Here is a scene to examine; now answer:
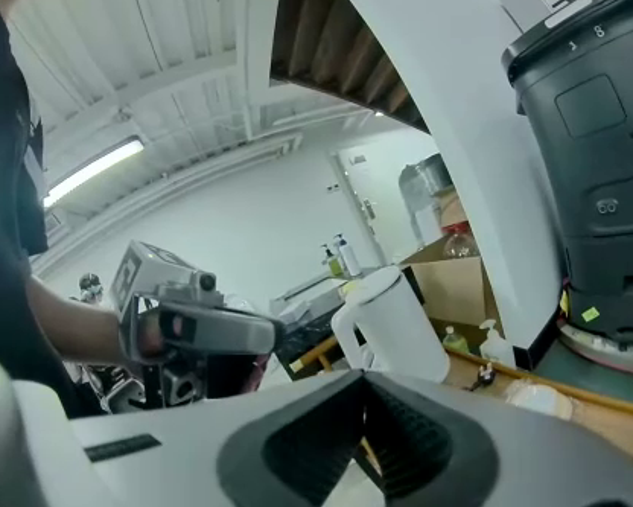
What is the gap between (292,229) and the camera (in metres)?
3.26

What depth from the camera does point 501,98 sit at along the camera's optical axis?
2.039 feet

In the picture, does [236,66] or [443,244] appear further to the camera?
[236,66]

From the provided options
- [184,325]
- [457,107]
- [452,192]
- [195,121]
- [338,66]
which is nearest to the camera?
[184,325]

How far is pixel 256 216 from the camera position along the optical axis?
3.21m

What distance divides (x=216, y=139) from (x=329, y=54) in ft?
5.93

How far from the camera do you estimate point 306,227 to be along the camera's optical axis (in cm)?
328.4

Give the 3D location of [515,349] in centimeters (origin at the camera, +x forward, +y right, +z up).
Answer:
(59.4, 70.1, -35.2)

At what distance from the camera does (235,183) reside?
320.7cm

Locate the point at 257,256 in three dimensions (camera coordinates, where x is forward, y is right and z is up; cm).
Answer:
(316.1, -79.2, -3.9)

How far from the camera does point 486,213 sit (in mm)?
559

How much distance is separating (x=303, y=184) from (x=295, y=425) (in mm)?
3452

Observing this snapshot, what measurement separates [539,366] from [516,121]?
38.51 inches

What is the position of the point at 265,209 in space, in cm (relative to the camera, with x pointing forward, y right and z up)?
(323.8, -71.4, 60.9)

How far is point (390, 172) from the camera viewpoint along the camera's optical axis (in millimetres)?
3487

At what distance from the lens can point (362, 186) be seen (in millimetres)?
3437

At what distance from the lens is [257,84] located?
6.310ft

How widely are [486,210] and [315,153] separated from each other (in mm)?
3226

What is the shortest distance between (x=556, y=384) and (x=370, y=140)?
3.96m

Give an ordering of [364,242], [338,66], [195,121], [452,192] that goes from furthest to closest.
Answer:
[364,242]
[195,121]
[338,66]
[452,192]

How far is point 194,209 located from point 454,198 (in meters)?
3.15

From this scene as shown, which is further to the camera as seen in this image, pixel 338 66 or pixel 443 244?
pixel 338 66

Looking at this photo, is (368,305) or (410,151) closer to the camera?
(368,305)
